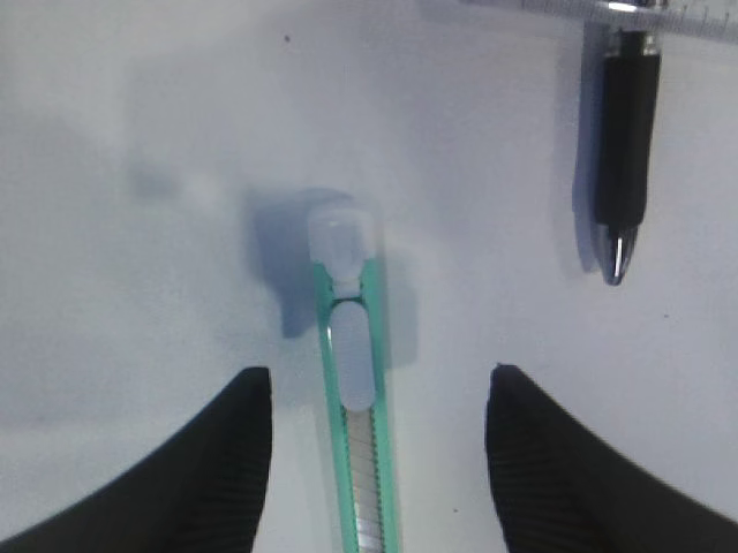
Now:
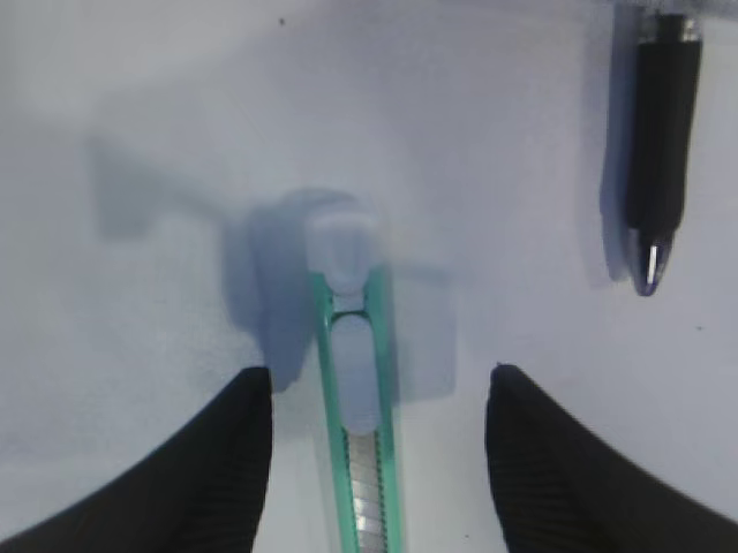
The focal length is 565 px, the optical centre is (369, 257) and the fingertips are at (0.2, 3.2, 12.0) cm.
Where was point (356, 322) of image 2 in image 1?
[353, 307]
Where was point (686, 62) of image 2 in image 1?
[647, 75]
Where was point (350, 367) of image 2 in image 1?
[347, 349]
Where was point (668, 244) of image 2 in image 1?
[632, 240]
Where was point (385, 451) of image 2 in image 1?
[380, 427]
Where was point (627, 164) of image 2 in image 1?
[596, 166]
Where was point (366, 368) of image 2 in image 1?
[362, 349]
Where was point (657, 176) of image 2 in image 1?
[622, 177]
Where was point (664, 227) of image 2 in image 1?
[629, 224]
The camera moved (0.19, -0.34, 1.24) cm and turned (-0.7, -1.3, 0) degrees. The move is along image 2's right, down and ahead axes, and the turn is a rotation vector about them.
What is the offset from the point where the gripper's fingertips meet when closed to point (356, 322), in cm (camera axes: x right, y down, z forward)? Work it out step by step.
In image 1: (353, 307)
Lens distortion: small
Without the rotation = (353, 307) rotated by (0.7, 1.3, 0) degrees = (366, 300)
Shift in y = 300 - 322 = -22 px
Pixels from centre = 300 - 257 = 43 px
Depth = (focal length × move down - pixels from centre × move ahead) / shift = (565 × (-0.34) - 43 × 1.24) / (-22) = (-192.1 - 53.32) / (-22) = -245.42 / (-22) = 11.2 cm
Right of the camera = (x - centre x) × depth / focal length = (356 - 369) × 11.2 / 565 = -0.3 cm
Down from the camera = (y - centre y) × depth / focal length = (322 - 257) × 11.2 / 565 = 1.3 cm
Offset = (right, down, depth) - fingertips = (-0.3, 1.3, 11.2) - (0.2, 3.2, 12.0) = (-0.5, -1.9, -0.8) cm
Would the fingertips close on that exact spot? no
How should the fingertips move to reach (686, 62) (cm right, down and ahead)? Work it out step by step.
In image 1: (647, 75)
Lens distortion: small
Without the rotation = (647, 75) rotated by (0.7, 1.3, 0) degrees = (664, 65)
Shift in x = 664 - 686 = -22 px
Pixels from centre = 664 - 369 = 295 px
Depth = (focal length × move right - pixels from centre × move ahead) / shift = (565 × 0.19 - 295 × 1.24) / (-22) = (107.35 - 365.8) / (-22) = -258.45 / (-22) = 11.7 cm
Right of the camera = (x - centre x) × depth / focal length = (686 - 369) × 11.7 / 565 = 6.6 cm
Down from the camera = (y - centre y) × depth / focal length = (62 - 257) × 11.7 / 565 = -4.0 cm
Offset = (right, down, depth) - fingertips = (6.6, -4.0, 11.7) - (0.2, 3.2, 12.0) = (6.4, -7.2, -0.3) cm
Would the fingertips close on that exact spot? no
